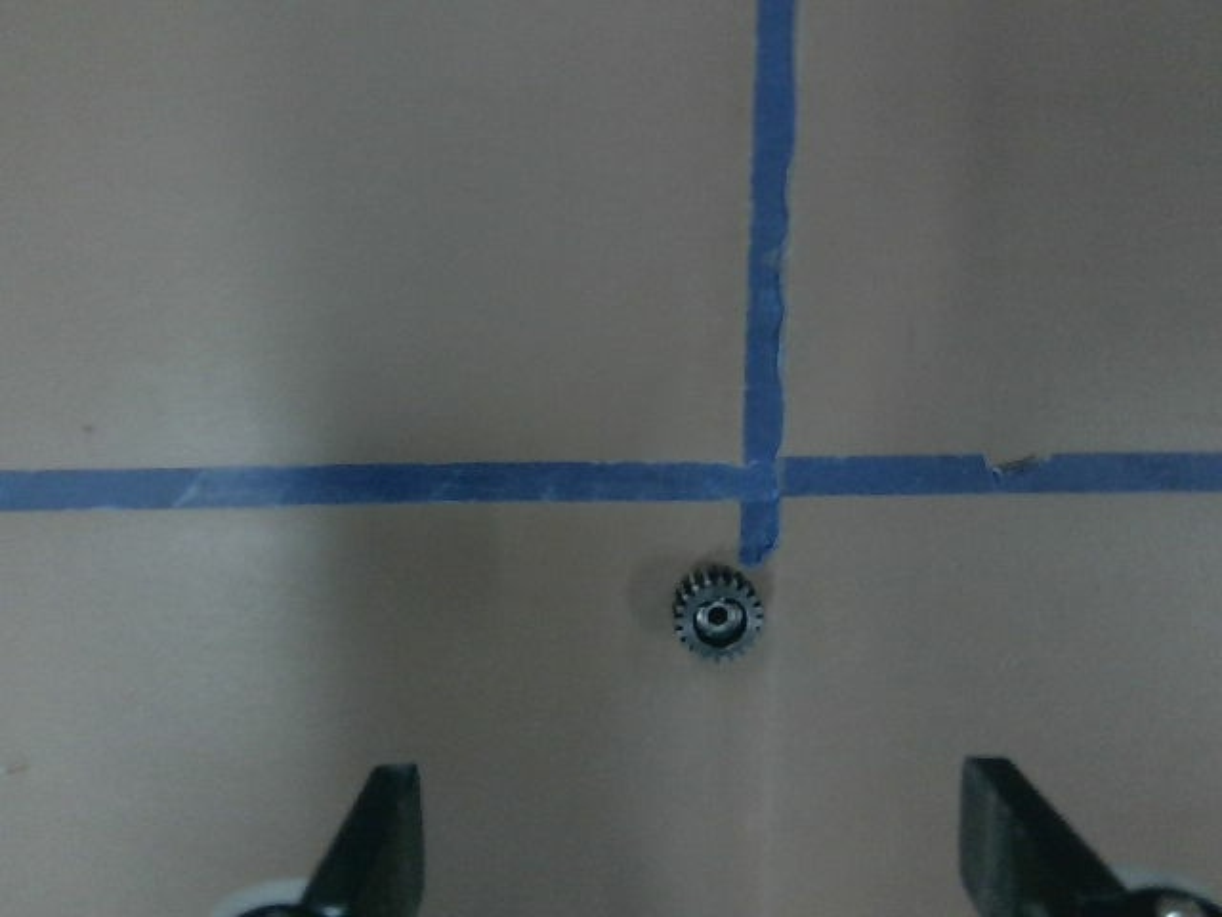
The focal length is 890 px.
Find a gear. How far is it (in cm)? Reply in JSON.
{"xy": [718, 610], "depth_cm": 21.7}
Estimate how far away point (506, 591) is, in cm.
22.2
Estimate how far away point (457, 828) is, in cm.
23.3
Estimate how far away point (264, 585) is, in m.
0.222
